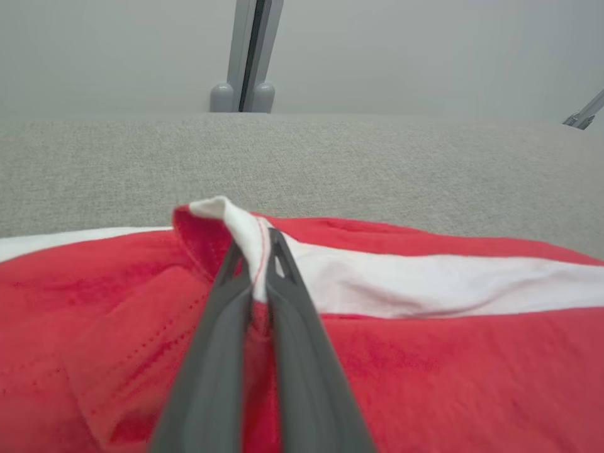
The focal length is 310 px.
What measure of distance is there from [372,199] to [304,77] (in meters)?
0.422

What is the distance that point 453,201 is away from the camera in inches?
8.97

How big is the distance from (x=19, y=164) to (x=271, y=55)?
0.430 metres

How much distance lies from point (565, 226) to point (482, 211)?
0.075 meters

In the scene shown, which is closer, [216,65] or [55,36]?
[55,36]

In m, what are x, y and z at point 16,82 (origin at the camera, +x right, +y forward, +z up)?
(-0.379, 0.350, 0.193)

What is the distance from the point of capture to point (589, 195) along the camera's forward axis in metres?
0.299

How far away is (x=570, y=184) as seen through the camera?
0.304 m

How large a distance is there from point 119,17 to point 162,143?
0.296 m

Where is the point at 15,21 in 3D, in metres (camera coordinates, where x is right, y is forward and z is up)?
(-0.338, 0.304, 0.244)

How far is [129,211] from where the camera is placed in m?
0.148

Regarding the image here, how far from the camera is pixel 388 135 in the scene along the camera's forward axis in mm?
277

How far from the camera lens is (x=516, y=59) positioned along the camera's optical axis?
684 mm

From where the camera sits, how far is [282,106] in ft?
1.876

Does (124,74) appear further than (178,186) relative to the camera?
Yes

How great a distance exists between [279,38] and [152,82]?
0.209m

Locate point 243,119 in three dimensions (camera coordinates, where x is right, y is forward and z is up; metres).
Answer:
(-0.047, 0.242, 0.086)

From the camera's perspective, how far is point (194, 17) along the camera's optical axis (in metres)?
0.388

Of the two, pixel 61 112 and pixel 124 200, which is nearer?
pixel 124 200

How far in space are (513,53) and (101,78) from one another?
0.794 metres

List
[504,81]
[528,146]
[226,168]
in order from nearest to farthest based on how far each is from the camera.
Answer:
[226,168]
[528,146]
[504,81]

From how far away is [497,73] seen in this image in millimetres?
697

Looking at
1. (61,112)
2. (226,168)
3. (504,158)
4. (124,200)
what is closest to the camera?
(124,200)
